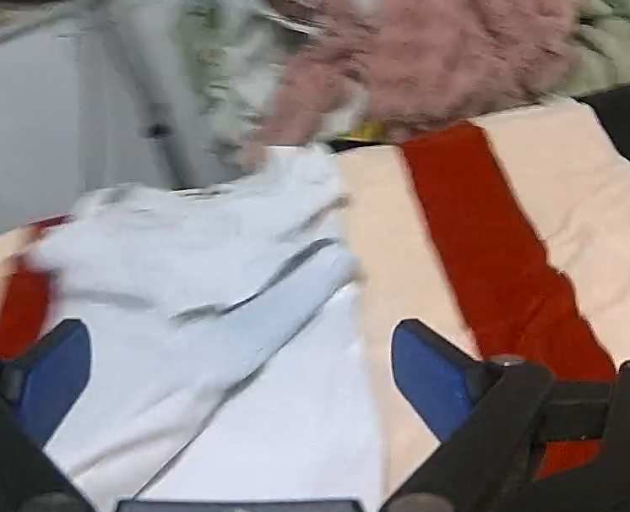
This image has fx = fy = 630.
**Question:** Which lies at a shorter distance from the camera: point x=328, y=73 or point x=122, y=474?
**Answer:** Point x=122, y=474

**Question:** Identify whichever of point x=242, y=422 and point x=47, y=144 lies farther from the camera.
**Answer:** Point x=47, y=144

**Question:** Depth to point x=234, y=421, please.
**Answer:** 36.3 centimeters

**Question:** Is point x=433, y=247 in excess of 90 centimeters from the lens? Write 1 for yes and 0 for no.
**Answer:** 0

